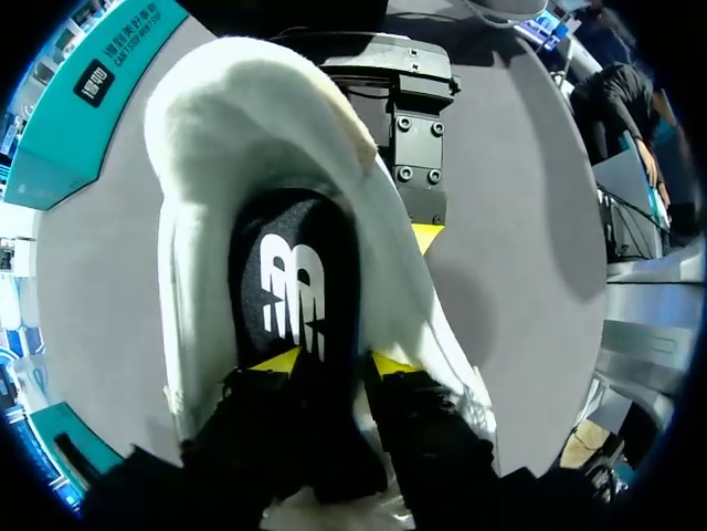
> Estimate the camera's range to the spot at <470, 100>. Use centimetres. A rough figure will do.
15 cm.
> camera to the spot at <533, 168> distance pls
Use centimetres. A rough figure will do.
15 cm.
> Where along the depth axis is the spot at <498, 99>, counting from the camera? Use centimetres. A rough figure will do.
15 cm.
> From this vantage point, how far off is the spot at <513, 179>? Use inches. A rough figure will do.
6 in.
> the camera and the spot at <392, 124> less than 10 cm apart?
Yep.
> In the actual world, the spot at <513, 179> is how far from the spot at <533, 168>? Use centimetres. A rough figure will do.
4 cm.
